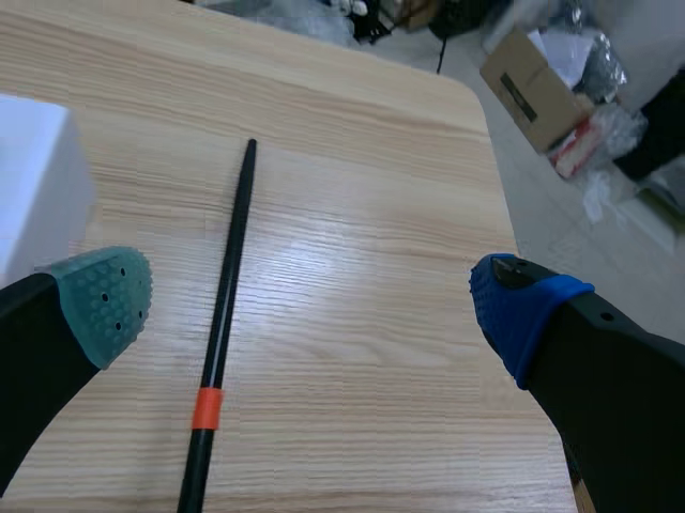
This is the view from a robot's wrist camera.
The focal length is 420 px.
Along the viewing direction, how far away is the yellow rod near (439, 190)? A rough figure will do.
not in this picture
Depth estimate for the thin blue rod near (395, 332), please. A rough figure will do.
not found
Please report the distance between the lens and the black rod near (227, 320). A rough figure will do.
~0.25 m
